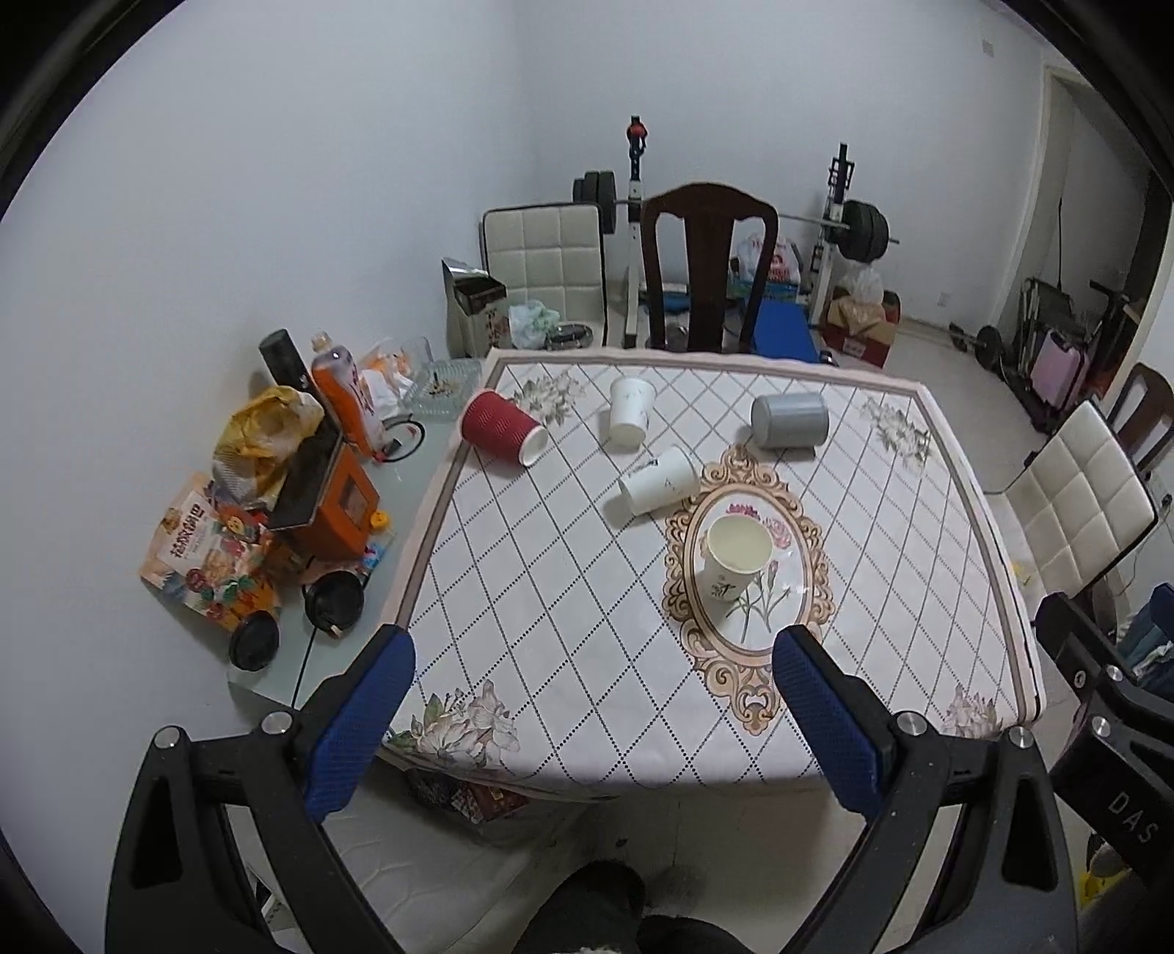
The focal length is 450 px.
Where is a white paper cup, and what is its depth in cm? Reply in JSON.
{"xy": [736, 557], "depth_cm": 39.2}
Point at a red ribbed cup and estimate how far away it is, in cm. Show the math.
Position in the image: (503, 428)
Endpoints: (469, 403), (536, 459)
Apparent span = sqrt((536 - 469)^2 + (459 - 403)^2) = 87 px
Actual span ≈ 11.4 cm
Distance from the camera = focal length * actual span / apparent span = 450 * 11.4 / 87 = 59.0 cm
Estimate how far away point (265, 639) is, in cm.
38.9
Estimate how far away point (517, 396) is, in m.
0.681
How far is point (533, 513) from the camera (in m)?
0.533
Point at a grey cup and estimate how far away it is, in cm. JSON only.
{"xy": [791, 420], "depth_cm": 52.8}
